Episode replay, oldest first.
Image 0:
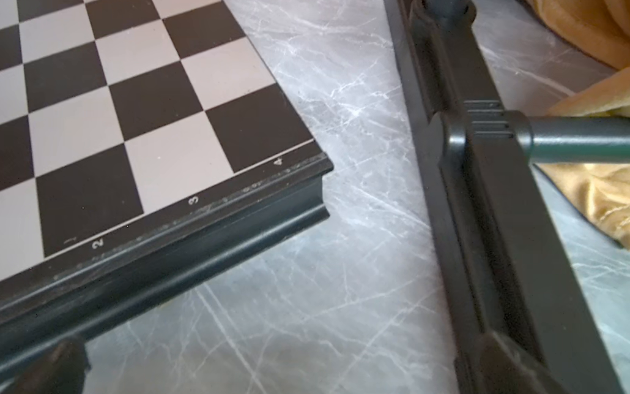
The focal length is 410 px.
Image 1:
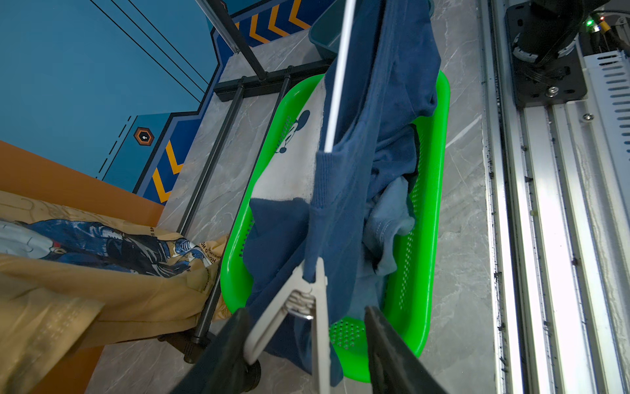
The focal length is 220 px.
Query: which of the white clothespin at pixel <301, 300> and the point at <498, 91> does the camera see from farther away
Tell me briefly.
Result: The point at <498, 91>, by depth.
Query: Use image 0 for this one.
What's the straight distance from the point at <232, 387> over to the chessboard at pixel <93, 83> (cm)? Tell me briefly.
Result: It comes to 13.7 centimetres.
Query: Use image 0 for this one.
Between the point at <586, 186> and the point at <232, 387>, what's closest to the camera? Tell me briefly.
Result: It looks like the point at <232, 387> is nearer.
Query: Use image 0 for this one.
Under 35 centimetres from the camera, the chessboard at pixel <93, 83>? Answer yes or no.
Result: Yes.
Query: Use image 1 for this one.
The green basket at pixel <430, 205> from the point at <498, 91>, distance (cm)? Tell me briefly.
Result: Around 27.0 centimetres, point to point.
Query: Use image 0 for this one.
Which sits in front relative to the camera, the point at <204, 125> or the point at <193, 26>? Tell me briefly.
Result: The point at <204, 125> is nearer.
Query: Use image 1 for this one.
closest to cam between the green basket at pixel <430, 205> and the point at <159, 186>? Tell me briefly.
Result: The closer one is the green basket at pixel <430, 205>.
